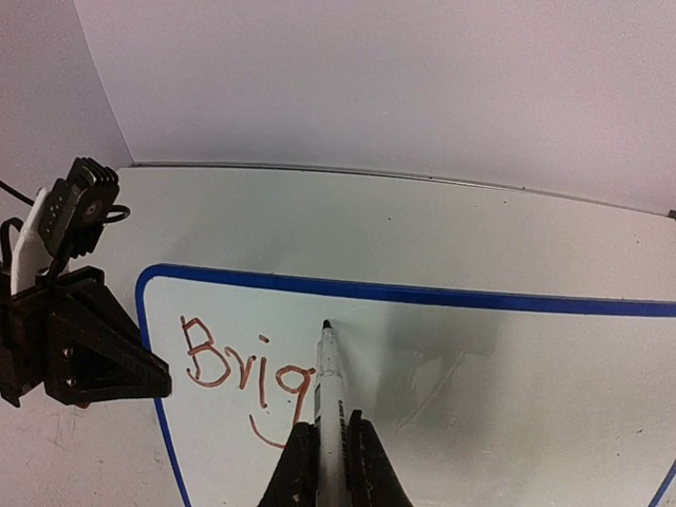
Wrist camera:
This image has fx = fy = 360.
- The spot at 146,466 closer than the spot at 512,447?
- Nope.
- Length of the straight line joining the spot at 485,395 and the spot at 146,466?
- Approximately 31.0 centimeters.
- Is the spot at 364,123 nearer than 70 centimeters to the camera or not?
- Yep.
